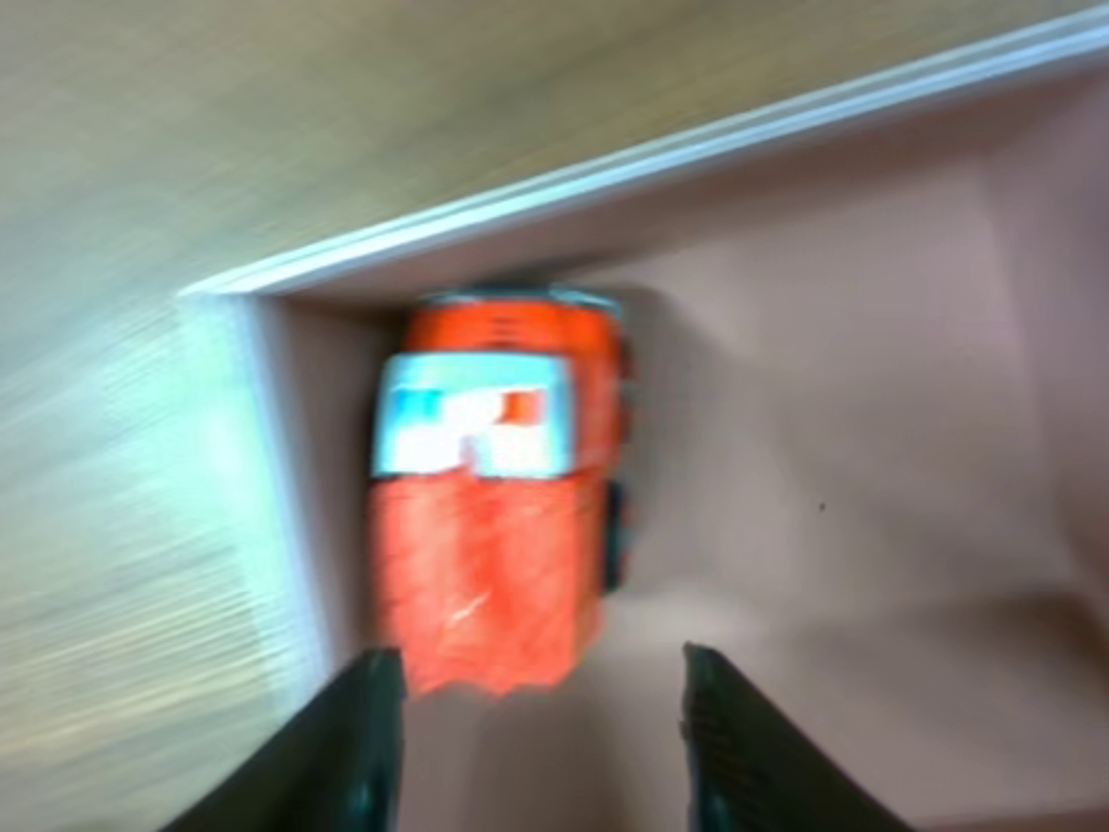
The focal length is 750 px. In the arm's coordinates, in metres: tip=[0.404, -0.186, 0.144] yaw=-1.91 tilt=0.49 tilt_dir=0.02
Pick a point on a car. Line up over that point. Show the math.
Car: pixel (504, 396)
Where the gripper would land: (633, 524)
Offset right in the picture ≈ -0.025 m
Offset up in the picture ≈ 0.039 m
Picture right, in the arm's axes = (cos(yaw), sin(yaw)) = (cos(-1.91), sin(-1.91)) = (-0.333, -0.943)
Picture up, in the arm's axes = (-sin(yaw), cos(yaw)) = (0.943, -0.333)
Move = offset right · picture right + offset up · picture up = -0.025 · (-0.333, -0.943) + 0.039 · (0.943, -0.333) = (0.045, 0.011) m
New position = tip + move = (0.404, -0.186) + (0.045, 0.011) = (0.449, -0.175) m
Distance to move = √(0.045² + 0.011²) = 0.046 m
Lined up before the move (within 0.02 m)? 0.046 ≥ 0.02, so no
